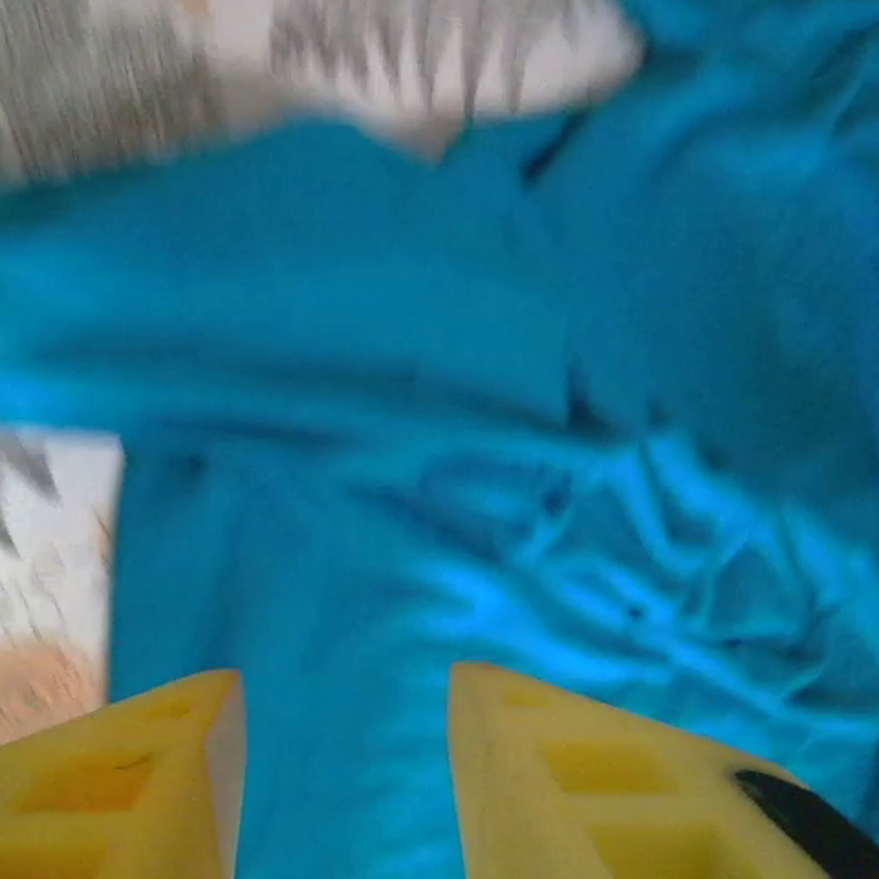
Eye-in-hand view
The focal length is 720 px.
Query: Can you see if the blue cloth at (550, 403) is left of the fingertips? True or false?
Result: False.
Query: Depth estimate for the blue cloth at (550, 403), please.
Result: 0.271 meters.
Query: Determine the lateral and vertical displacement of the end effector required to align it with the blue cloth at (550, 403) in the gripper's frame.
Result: Right: 0.080 meters, down: 0.034 meters.
